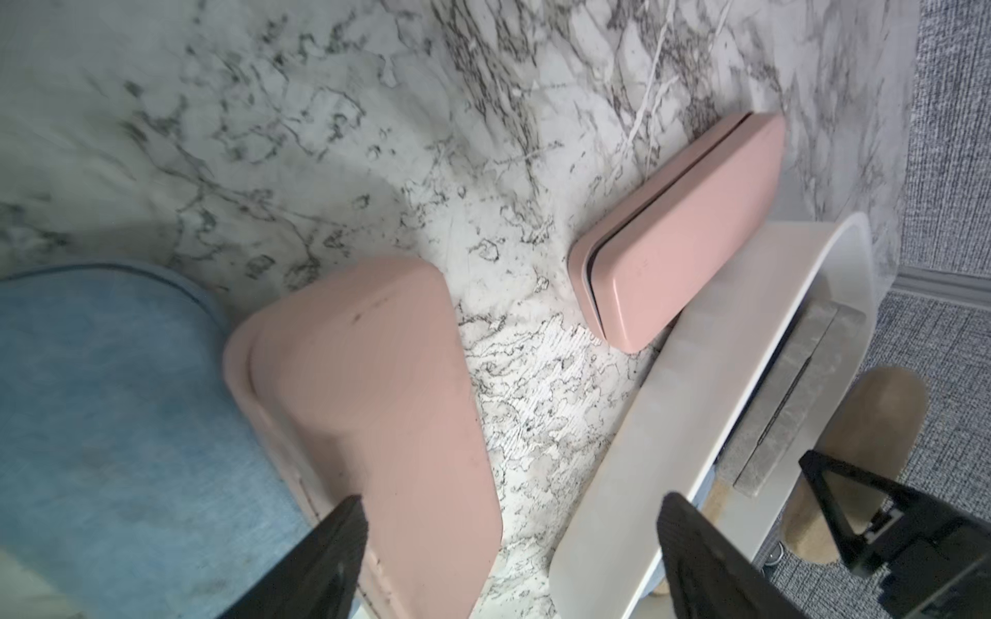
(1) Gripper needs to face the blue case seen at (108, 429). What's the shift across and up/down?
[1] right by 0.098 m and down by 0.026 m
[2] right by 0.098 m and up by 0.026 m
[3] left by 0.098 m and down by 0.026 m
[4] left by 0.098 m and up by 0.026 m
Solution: [4] left by 0.098 m and up by 0.026 m
